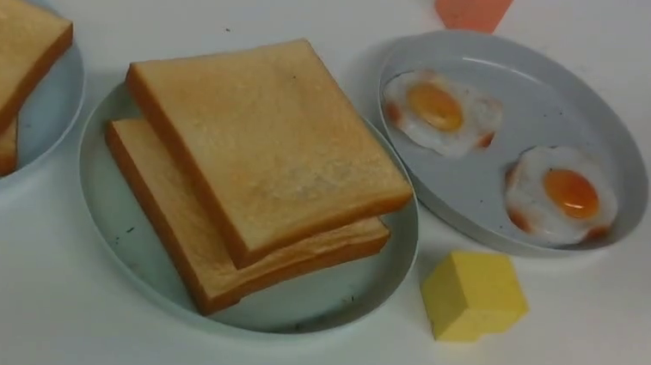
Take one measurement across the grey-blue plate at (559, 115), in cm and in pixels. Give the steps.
Physical size ≈ 18.4 cm
Edges: (380, 75), (640, 221)
Apparent size = √((640 - 380)² + (221 - 75)²) = 298 px
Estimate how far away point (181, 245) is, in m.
0.368
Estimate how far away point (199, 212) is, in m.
0.383
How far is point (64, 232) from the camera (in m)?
0.375
